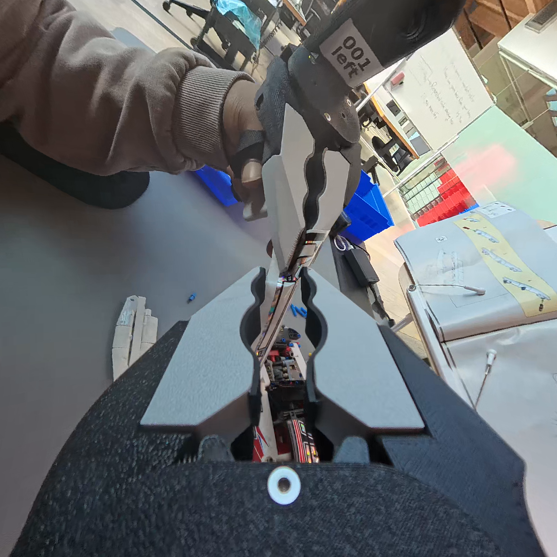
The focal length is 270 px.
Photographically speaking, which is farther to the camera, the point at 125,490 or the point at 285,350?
the point at 285,350

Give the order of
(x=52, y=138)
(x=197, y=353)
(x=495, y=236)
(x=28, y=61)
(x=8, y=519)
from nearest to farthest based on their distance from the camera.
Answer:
(x=197, y=353)
(x=8, y=519)
(x=28, y=61)
(x=52, y=138)
(x=495, y=236)

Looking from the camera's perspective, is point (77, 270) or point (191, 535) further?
point (77, 270)

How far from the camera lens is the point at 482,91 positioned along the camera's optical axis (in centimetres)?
255.7

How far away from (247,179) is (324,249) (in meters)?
0.519

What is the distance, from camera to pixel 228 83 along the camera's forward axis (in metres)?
0.239

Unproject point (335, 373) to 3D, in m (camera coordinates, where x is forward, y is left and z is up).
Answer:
(0.074, -0.016, -0.027)

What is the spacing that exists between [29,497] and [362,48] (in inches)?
15.08

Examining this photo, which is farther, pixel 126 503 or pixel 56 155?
pixel 56 155

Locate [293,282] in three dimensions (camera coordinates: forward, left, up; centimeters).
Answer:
(15.1, -0.9, -0.3)

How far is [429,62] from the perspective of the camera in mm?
2473

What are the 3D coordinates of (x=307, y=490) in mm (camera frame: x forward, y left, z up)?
(47, -6, -39)

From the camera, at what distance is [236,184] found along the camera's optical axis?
0.245m

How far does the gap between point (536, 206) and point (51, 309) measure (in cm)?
487.5

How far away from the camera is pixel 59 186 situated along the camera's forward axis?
0.328 meters

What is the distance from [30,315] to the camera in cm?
24.8

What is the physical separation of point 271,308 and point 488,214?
49.6 cm

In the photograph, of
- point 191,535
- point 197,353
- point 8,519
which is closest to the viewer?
point 191,535

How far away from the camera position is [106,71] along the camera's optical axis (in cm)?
26.2

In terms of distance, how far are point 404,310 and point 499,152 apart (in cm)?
335.0

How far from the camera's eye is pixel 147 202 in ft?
1.320

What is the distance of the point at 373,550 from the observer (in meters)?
0.039

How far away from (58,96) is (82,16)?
2.95 inches
